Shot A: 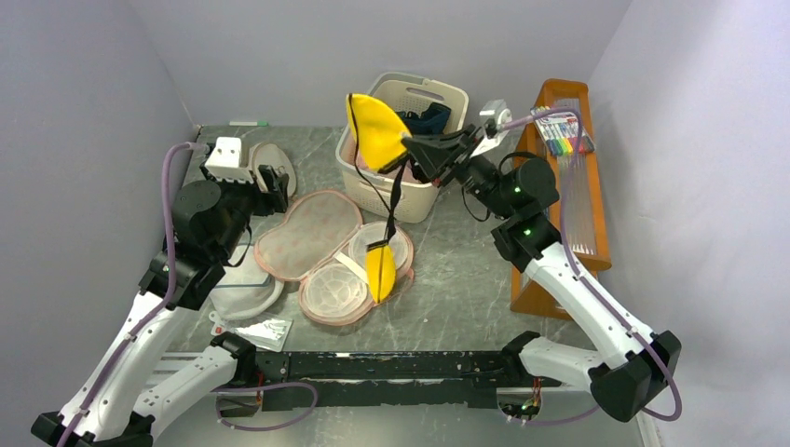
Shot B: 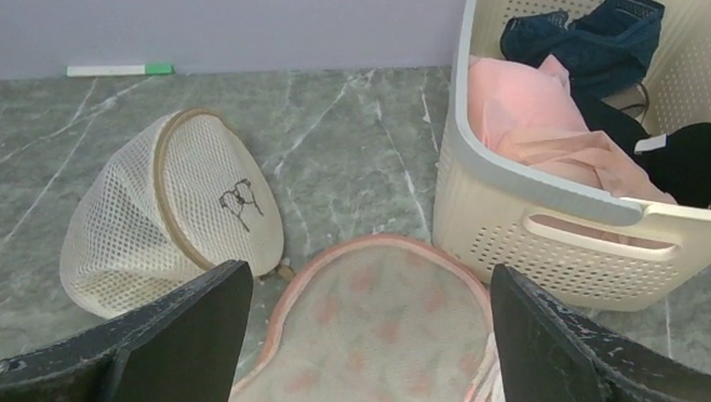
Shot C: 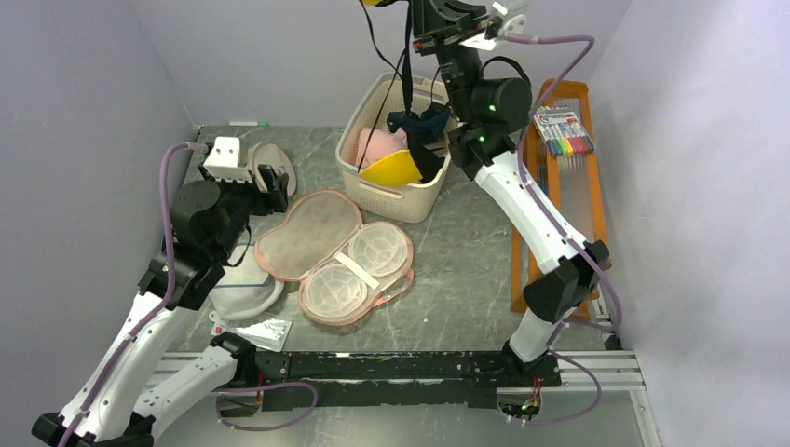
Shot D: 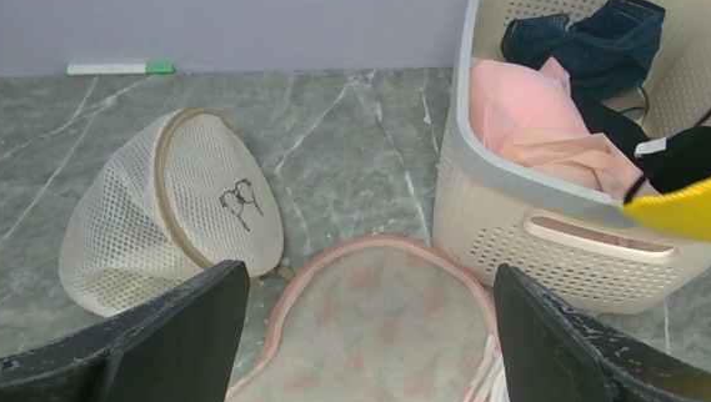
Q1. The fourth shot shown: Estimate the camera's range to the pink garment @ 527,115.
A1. Approximately 18.9 inches.

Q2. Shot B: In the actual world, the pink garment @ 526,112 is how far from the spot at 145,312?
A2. Somewhere around 17.1 inches.

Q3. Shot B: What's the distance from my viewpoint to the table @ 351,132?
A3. Around 24.9 inches.

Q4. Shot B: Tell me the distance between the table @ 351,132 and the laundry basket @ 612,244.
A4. 12.9 inches

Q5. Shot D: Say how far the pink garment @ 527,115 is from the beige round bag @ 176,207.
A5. I get 12.2 inches.

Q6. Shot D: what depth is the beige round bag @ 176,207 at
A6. It's about 16.6 inches away.

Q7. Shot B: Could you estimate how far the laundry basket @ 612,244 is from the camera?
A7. Close to 15.7 inches.

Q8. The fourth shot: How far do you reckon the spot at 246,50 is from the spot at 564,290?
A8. They're about 18.0 inches apart.

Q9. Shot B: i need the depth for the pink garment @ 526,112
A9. Looks like 18.9 inches.

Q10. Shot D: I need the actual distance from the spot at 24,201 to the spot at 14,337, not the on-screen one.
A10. Just about 5.7 inches.

